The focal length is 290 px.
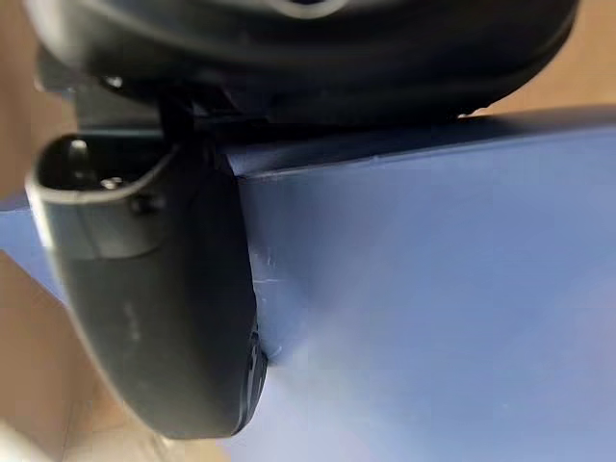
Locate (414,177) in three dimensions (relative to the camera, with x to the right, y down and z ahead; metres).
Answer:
(0.022, -0.012, 0.061)

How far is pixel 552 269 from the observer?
0.07 meters

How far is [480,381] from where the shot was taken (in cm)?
9.2

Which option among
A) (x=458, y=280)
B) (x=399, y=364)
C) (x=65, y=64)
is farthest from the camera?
(x=399, y=364)

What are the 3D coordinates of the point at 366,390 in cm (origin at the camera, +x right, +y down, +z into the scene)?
(1.9, 5.5, 10.1)

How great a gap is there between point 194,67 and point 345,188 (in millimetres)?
36

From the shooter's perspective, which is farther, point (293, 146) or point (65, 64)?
point (293, 146)

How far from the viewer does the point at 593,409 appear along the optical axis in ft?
0.29

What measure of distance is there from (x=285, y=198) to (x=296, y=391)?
0.08 meters

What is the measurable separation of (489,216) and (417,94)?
0.101 feet

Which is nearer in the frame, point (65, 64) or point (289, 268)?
point (65, 64)

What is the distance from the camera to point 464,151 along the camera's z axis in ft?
0.19

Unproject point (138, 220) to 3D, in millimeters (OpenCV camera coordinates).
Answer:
(-27, -2, 45)

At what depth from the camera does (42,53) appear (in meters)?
0.05

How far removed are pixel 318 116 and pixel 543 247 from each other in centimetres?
6.1

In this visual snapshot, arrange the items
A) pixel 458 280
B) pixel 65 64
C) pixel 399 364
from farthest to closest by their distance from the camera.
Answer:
1. pixel 399 364
2. pixel 458 280
3. pixel 65 64

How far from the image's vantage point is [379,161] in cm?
6.1

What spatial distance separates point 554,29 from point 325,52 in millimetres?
47

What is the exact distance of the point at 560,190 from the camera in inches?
2.40

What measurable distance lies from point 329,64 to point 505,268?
0.06 m

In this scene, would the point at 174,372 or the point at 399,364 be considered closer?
the point at 174,372

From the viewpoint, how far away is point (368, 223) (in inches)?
2.66

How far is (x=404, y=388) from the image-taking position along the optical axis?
0.10 m
